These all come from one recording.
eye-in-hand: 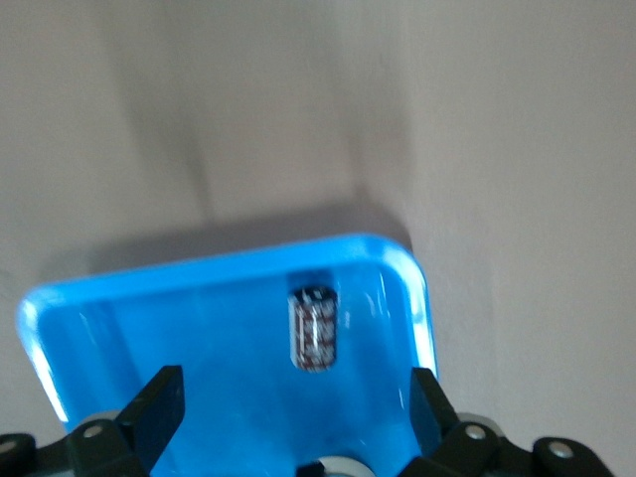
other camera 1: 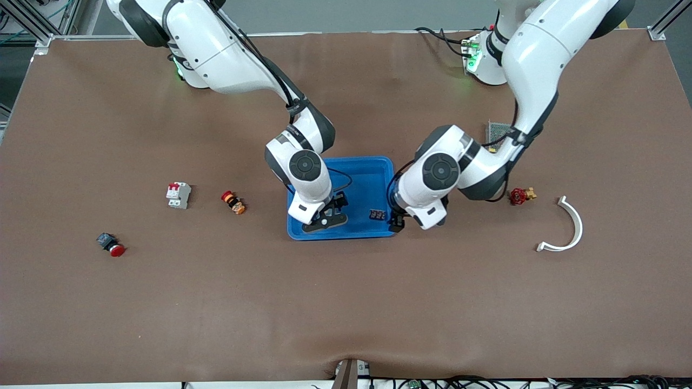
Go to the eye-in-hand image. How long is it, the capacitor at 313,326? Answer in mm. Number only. 53
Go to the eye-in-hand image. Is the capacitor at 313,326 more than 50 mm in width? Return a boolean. false
